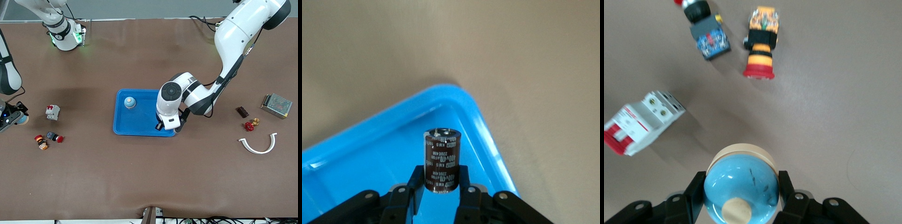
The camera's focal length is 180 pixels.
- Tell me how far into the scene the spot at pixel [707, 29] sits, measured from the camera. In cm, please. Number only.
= 19.9
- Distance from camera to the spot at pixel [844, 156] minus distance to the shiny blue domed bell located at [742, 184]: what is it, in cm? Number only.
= 13.1
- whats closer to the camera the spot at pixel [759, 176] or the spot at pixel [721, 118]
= spot at pixel [759, 176]
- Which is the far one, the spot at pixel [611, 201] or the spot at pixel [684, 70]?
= spot at pixel [611, 201]
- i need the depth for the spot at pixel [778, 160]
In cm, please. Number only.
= 25.6
